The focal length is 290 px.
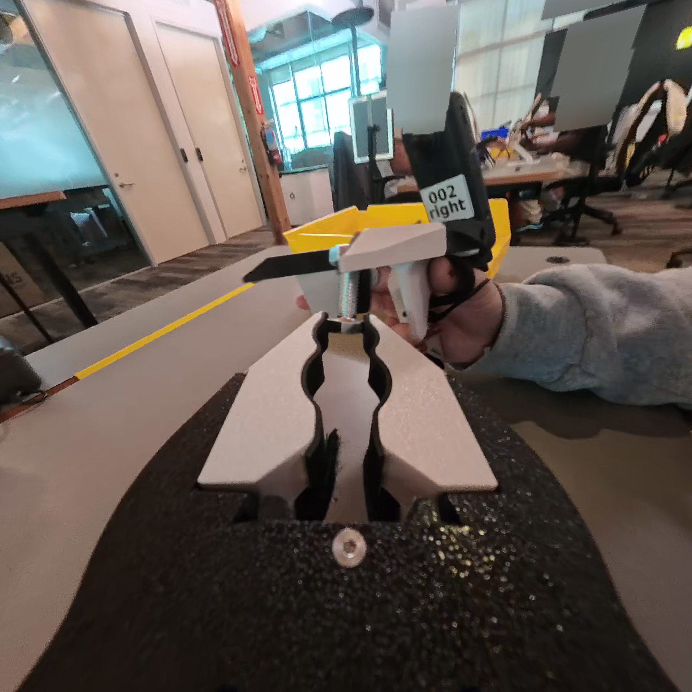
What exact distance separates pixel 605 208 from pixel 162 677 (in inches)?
175.80

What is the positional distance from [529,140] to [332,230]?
254.4 centimetres

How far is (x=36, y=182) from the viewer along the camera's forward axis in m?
2.728

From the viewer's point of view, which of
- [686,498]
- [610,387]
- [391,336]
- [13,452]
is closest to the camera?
[391,336]

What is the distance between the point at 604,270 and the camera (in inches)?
9.05

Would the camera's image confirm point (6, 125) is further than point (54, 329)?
Yes

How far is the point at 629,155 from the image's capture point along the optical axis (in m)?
2.234

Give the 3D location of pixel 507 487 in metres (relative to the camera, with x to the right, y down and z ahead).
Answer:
(0.035, 0.031, 0.063)

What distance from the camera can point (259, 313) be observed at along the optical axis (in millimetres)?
472

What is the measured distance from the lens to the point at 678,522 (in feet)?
0.530

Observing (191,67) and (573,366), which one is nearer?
(573,366)

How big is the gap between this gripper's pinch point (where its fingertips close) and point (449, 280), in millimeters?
73

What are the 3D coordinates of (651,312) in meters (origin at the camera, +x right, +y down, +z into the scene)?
(0.227, -0.025, 0.216)

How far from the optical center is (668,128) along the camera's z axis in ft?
6.747

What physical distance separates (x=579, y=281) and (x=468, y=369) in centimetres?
10.9

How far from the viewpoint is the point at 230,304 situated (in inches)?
20.43

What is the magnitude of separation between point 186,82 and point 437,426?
534.9cm

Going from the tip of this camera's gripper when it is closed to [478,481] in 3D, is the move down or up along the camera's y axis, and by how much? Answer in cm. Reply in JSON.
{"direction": "down", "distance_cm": 4.5}

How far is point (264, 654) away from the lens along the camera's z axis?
39 millimetres

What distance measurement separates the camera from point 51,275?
59.37 inches

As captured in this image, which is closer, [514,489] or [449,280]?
[514,489]

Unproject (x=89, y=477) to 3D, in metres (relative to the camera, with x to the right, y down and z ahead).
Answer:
(-0.210, 0.108, 0.238)

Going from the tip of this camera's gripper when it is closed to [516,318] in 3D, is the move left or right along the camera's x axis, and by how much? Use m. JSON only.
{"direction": "right", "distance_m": 0.132}

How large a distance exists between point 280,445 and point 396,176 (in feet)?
7.450

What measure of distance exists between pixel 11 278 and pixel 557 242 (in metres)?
4.951

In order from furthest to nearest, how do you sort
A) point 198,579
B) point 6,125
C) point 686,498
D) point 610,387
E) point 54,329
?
point 6,125 > point 54,329 > point 610,387 > point 686,498 > point 198,579

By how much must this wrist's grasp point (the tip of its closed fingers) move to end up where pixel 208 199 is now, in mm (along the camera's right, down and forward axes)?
(-1970, -2085, 4019)
